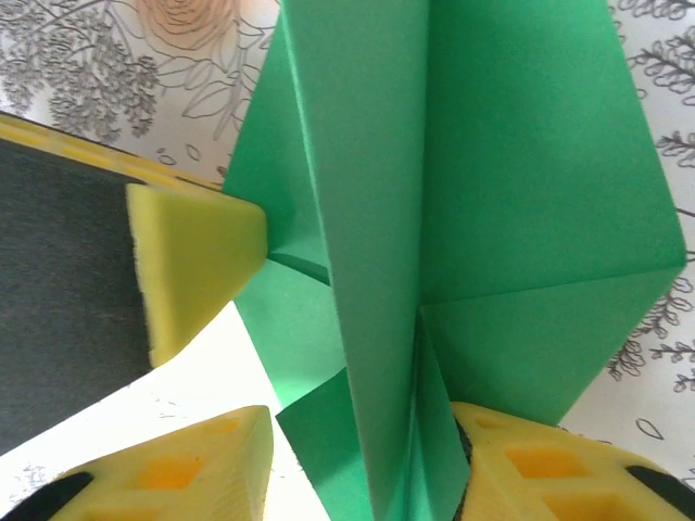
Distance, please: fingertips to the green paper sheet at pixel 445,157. 61 millimeters.
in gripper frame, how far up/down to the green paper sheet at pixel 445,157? 53 millimeters up.
